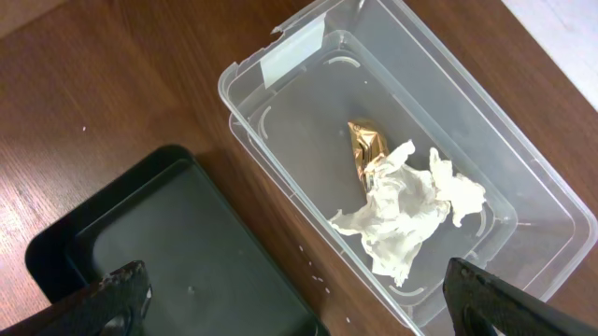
(1) From the camera's view, if a tape measure were pulled out from the gripper to reach the gold wrapper, which way would it extend, right or left?
Solution: Right
(2) Would cropping away the left half of this picture keep the part of the shallow black tray at 159,219 in view?
Solution: No
